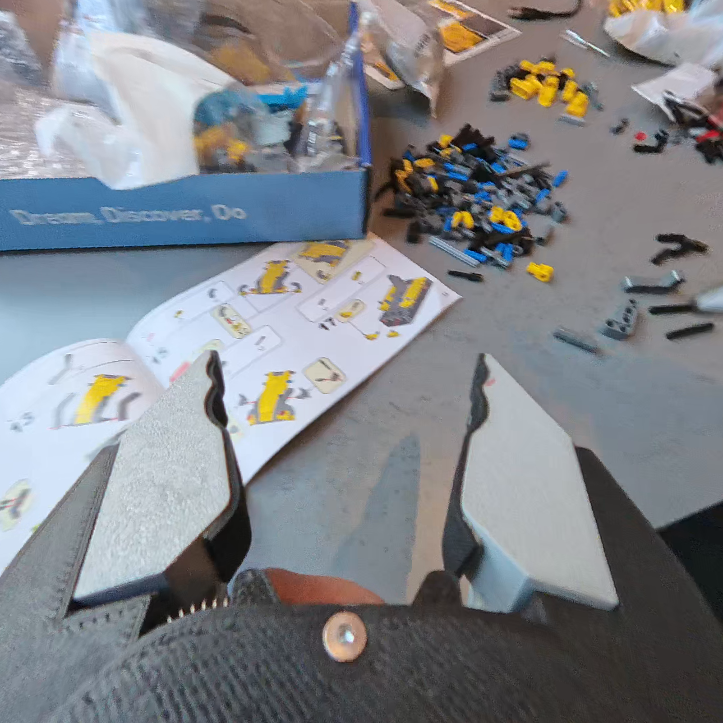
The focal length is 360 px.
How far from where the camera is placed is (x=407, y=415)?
0.21m

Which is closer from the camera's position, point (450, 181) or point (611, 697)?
point (611, 697)

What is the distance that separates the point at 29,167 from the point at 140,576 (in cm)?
33.3

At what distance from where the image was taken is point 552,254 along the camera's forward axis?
0.899ft

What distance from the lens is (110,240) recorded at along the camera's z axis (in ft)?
0.86

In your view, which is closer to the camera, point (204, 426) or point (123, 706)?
point (123, 706)

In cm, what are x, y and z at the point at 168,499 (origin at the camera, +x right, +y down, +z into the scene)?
(-3.9, 2.8, 7.0)

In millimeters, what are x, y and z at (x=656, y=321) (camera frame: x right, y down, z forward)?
(192, -25, 246)

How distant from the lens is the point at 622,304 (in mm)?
253

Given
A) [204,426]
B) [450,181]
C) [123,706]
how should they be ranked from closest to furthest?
[123,706], [204,426], [450,181]

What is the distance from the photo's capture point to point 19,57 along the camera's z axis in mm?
318

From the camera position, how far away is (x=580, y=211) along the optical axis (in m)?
0.30

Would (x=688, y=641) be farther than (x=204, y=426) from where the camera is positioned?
No

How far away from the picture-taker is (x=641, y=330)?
9.51 inches

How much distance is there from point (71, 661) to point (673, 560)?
0.315ft

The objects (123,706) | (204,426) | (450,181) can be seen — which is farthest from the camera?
(450,181)

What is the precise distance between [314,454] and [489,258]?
0.19 metres

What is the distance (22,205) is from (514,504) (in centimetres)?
32.1

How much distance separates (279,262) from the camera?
26.5 centimetres

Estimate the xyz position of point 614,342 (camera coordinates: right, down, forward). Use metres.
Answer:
(0.160, -0.011, 0.237)

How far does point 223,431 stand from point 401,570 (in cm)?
12.8

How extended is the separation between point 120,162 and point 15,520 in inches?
7.71

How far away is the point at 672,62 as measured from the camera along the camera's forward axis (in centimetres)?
39.5
